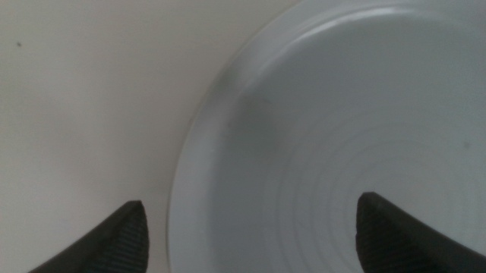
shift to point the fingers at the grey-blue bowl at (x=326, y=144): Right 3.3 cm and up 1.3 cm.
remaining stroke from the jaw tips to the grey-blue bowl at (x=326, y=144): 4.2 cm.
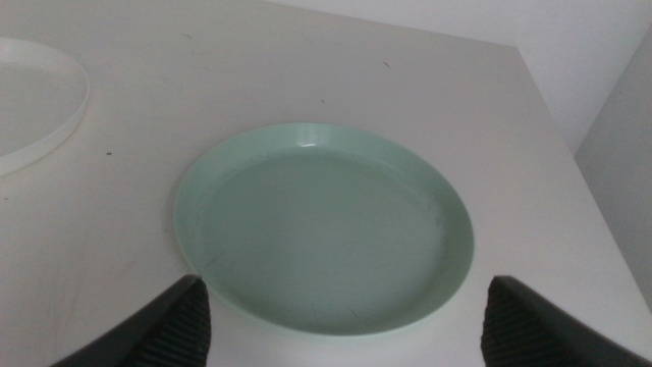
shift to point the fingers at the white bowl at (x=41, y=102): Left 23.3 cm and up 0.3 cm.
remaining stroke from the jaw tips to the mint green bowl at (x=324, y=224): 18.3 cm.
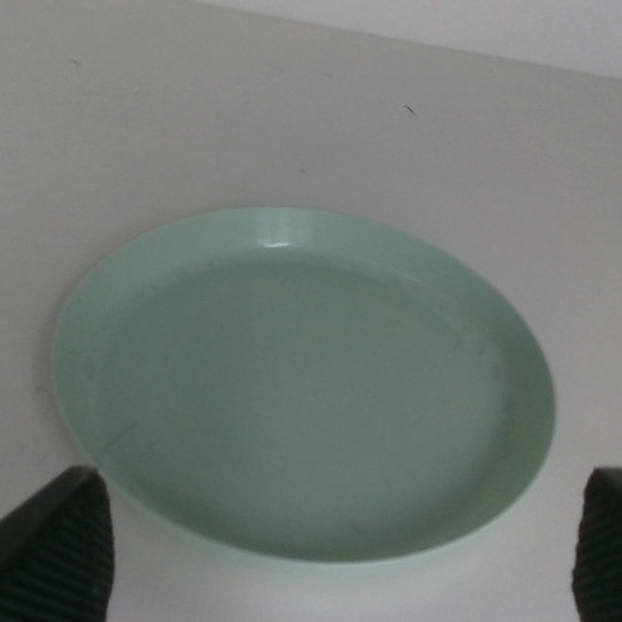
remaining stroke from the jaw tips to the mint green bowl at (x=301, y=389): 18.0 cm.
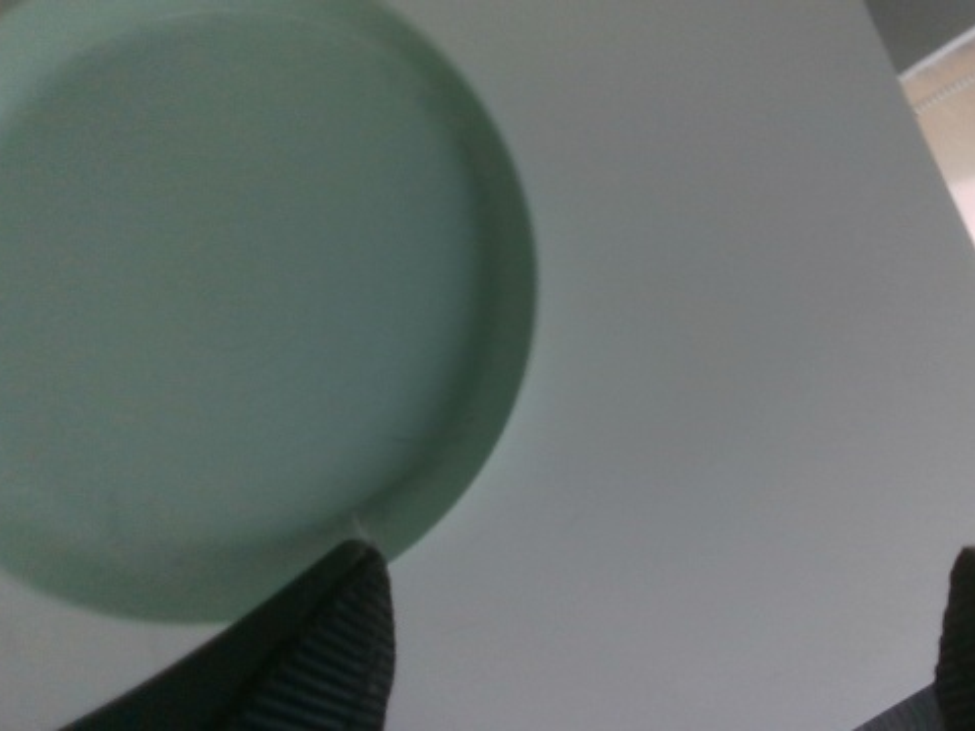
remaining stroke from the jaw tips to the green bowl at (x=216, y=305): 17.5 cm.
